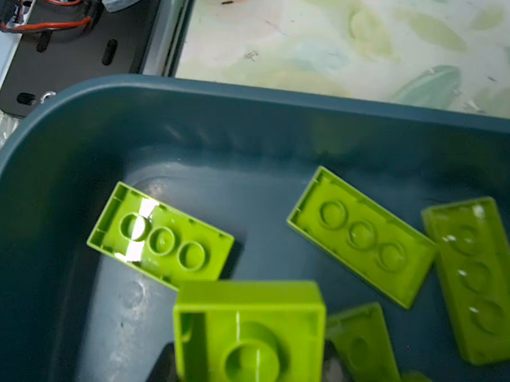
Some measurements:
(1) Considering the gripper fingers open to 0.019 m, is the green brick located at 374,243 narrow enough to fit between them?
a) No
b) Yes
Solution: a
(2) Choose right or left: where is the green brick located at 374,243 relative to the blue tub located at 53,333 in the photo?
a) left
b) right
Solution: b
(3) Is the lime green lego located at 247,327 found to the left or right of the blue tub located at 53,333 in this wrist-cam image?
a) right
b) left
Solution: a
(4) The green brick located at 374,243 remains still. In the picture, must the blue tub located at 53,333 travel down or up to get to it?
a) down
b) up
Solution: b
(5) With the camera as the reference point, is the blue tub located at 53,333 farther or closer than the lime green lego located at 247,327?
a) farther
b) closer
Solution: a
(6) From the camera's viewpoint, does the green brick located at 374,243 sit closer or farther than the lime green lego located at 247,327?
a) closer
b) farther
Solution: b
